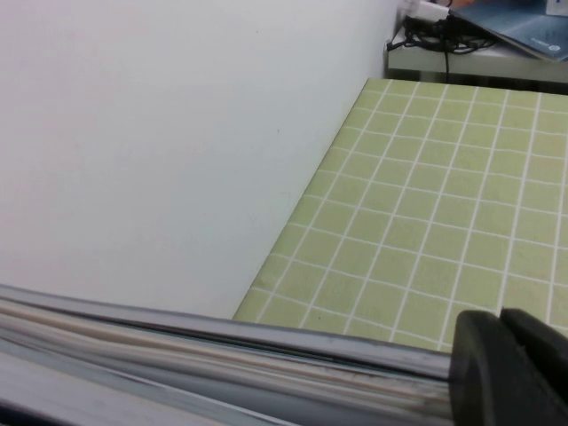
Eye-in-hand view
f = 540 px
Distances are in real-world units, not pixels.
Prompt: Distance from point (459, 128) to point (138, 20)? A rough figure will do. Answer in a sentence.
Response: Taking depth into account, point (138, 20) and point (459, 128) are 19 inches apart.

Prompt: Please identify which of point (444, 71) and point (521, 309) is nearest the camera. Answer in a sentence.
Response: Of point (444, 71) and point (521, 309), the lower depth value goes to point (521, 309).

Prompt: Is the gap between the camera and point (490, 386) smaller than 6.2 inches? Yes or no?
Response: Yes

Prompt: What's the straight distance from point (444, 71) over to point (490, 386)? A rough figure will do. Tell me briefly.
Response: The distance of point (444, 71) from point (490, 386) is about 33 inches.

